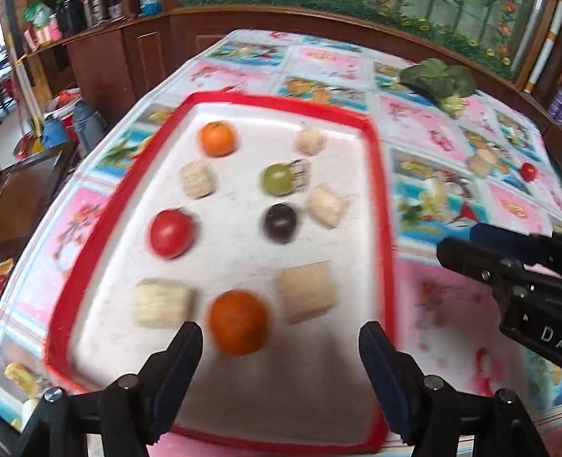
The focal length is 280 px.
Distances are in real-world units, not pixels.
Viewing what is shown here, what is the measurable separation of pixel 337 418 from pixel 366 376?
3.1 cm

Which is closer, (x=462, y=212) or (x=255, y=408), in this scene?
(x=255, y=408)

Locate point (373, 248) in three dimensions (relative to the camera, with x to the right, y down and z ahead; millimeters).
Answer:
(68, 14, 196)

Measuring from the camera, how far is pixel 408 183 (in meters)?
0.255

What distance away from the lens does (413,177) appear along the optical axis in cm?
26.1

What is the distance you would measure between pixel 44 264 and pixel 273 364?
0.629 feet

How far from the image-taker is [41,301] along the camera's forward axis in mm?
145

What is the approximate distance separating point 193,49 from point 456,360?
59.07 inches

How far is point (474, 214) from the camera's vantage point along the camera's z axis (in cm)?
24.3

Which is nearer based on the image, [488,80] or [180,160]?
[180,160]

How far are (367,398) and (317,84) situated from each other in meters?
0.390

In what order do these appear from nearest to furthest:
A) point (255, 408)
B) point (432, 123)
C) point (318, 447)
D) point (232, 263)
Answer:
point (318, 447) → point (255, 408) → point (232, 263) → point (432, 123)

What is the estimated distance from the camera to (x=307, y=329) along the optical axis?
16.0 centimetres

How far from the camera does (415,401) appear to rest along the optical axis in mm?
61

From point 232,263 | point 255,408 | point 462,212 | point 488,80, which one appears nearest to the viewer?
point 255,408

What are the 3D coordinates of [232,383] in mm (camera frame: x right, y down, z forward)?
(-28, 86, 136)

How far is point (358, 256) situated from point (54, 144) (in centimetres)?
165.2

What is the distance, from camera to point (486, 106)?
1.412 ft

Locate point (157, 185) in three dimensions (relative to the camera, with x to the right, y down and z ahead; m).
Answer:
(-0.106, -0.039, 0.222)

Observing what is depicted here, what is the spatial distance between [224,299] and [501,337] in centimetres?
22.2

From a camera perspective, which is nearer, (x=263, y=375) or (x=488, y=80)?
(x=263, y=375)

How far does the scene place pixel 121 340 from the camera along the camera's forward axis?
14.3cm

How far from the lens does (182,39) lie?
42.44 inches
